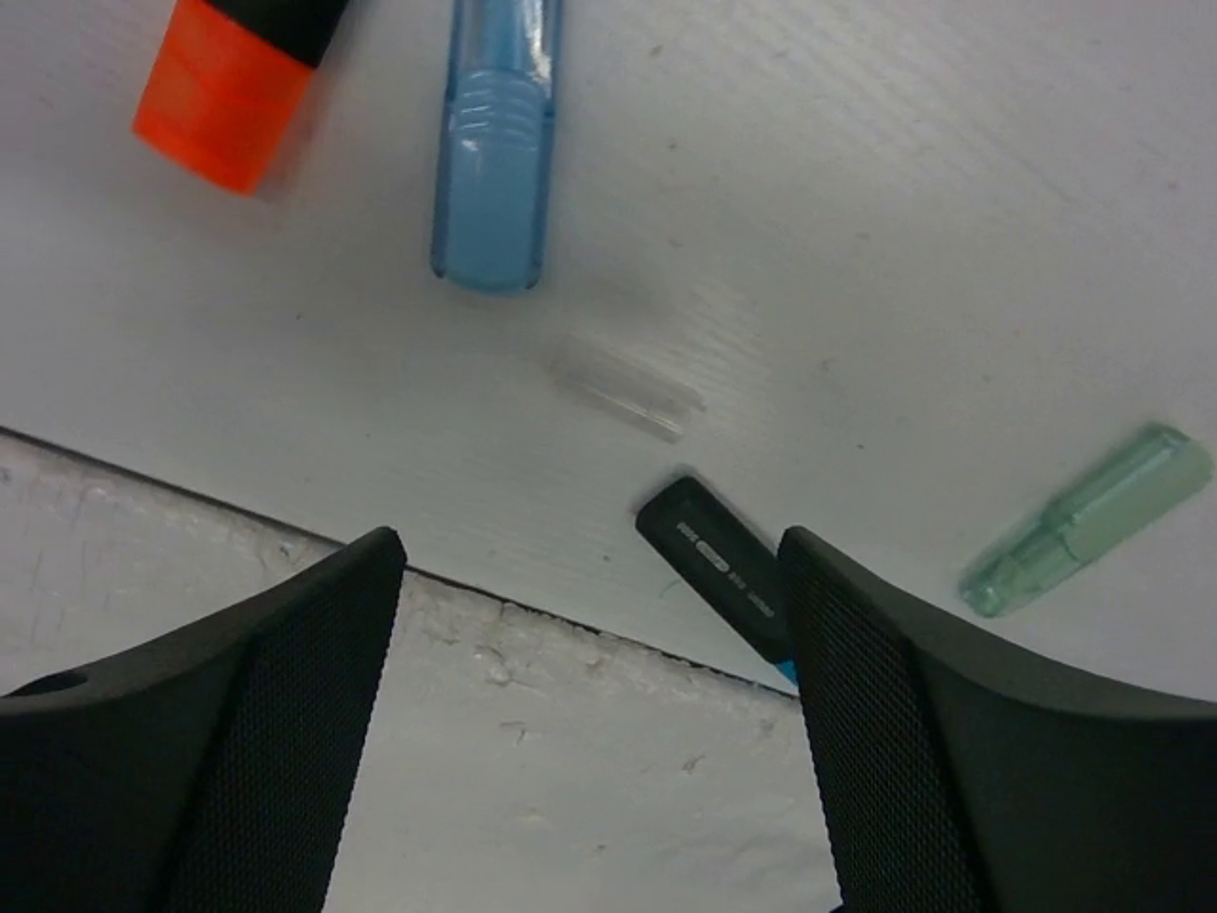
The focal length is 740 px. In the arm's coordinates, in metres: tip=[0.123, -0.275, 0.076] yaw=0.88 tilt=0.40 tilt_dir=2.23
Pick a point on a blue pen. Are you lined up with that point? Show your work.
Blue pen: pixel (497, 147)
Going straight down, the gripper lands at: (564, 435)
Offset right in the picture ≈ -0.015 m
Offset up in the picture ≈ 0.077 m
Picture right, in the arm's axes = (cos(yaw), sin(yaw)) = (cos(0.88), sin(0.88)) = (0.637, 0.771)
Picture up, in the arm's axes = (-sin(yaw), cos(yaw)) = (-0.771, 0.637)
Move = offset right * picture right + offset up * picture up = -0.015 * (0.637, 0.771) + 0.077 * (-0.771, 0.637) = (-0.069, 0.037) m
New position = tip + move = (0.123, -0.275) + (-0.069, 0.037) = (0.054, -0.238) m
Length of the move = sqrt((-0.069)^2 + 0.037^2) = 0.078 m
Lined up (within 0.02 m)? 0.078 >= 0.02, so no
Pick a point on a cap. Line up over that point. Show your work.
Cap: pixel (234, 65)
Going straight down, the gripper lands at: (564, 435)
Offset right in the picture ≈ -0.066 m
Offset up in the picture ≈ 0.093 m
Picture right, in the arm's axes = (cos(yaw), sin(yaw)) = (cos(0.88), sin(0.88)) = (0.637, 0.771)
Picture up, in the arm's axes = (-sin(yaw), cos(yaw)) = (-0.771, 0.637)
Move = offset right * picture right + offset up * picture up = -0.066 * (0.637, 0.771) + 0.093 * (-0.771, 0.637) = (-0.114, 0.008) m
New position = tip + move = (0.123, -0.275) + (-0.114, 0.008) = (0.009, -0.267) m
Length of the move = sqrt((-0.114)^2 + 0.008^2) = 0.114 m
Lined up before the move (within 0.02 m)? 0.114 >= 0.02, so no
